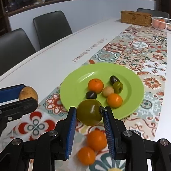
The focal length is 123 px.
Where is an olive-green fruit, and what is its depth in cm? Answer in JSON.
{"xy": [89, 114], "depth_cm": 11.4}
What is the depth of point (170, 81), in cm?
33.4
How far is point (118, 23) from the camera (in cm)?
95.7
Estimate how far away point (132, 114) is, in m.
0.261
